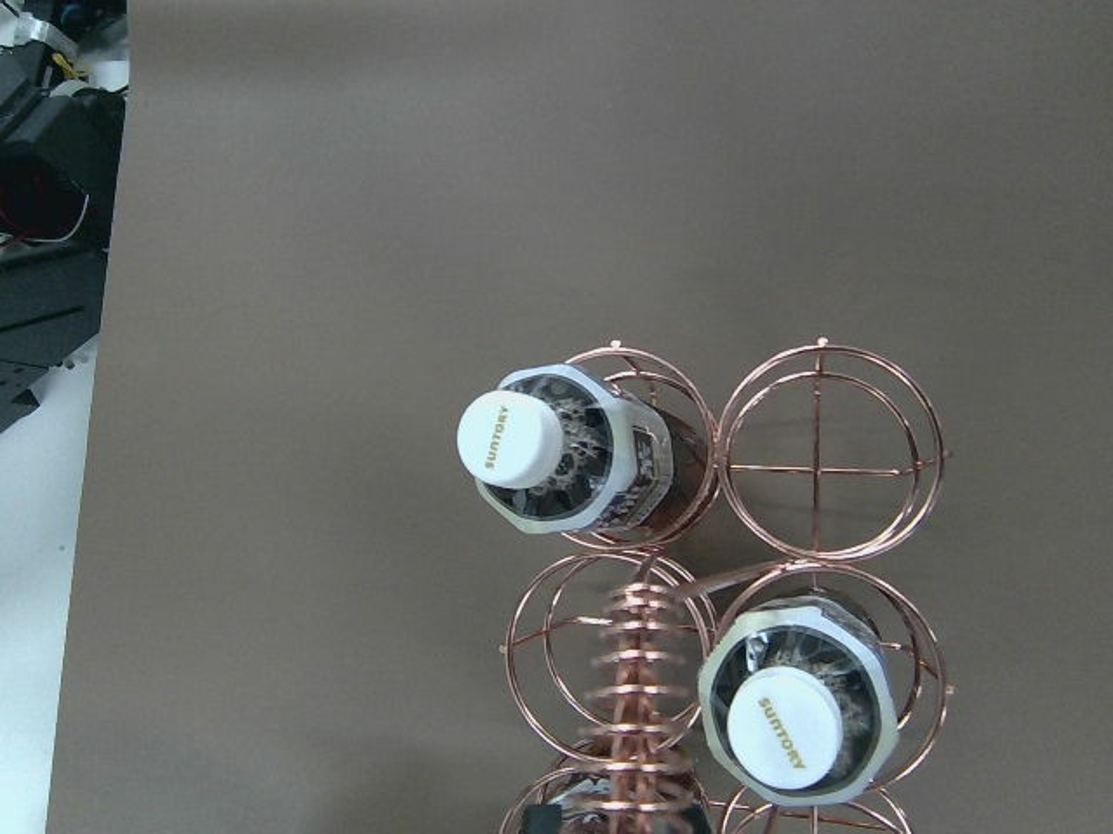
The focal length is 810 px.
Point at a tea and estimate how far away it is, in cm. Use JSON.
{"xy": [522, 433], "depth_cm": 28.5}
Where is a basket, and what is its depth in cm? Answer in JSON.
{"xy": [832, 469], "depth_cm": 45.5}
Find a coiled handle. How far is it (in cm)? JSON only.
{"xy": [635, 671], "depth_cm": 33.4}
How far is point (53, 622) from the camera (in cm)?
61.2
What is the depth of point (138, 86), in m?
0.525
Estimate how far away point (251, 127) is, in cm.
51.4
